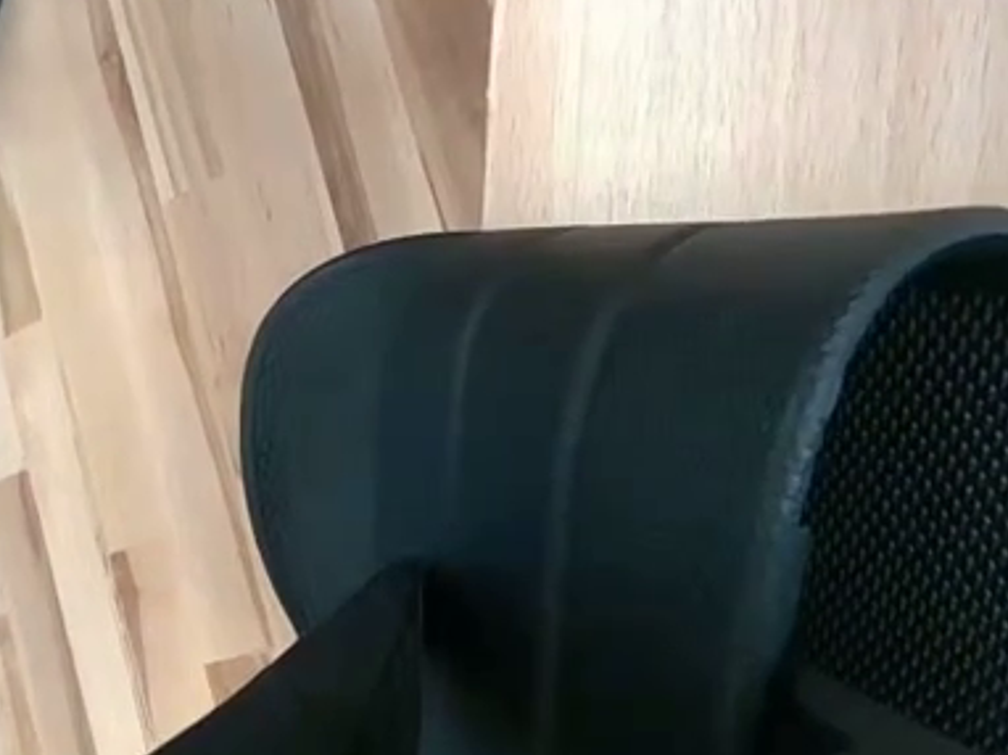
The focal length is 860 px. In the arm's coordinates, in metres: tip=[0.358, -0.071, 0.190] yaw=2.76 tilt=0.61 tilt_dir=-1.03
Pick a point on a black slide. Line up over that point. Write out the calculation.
Black slide: pixel (687, 473)
Spot straight below the gripper: (521, 591)
Gap right in the picture ~ 0.025 m
Gap up in the picture ~ 0.015 m
Picture right, in the arm's axes = (cos(yaw), sin(yaw)) = (cos(2.76), sin(2.76)) = (-0.928, 0.372)
Picture up, in the arm's axes = (-sin(yaw), cos(yaw)) = (-0.372, -0.928)
Move = gap right * picture right + gap up * picture up = 0.025 * (-0.928, 0.372) + 0.015 * (-0.372, -0.928) = (-0.029, -0.005) m
Goal = tip + move = (0.358, -0.071) + (-0.029, -0.005) = (0.329, -0.076) m
Length of the move = sqrt((-0.029)**2 + (-0.005)**2) = 0.029 m
Lined up before moving (within 0.02 m)? 0.029 >= 0.02, so no
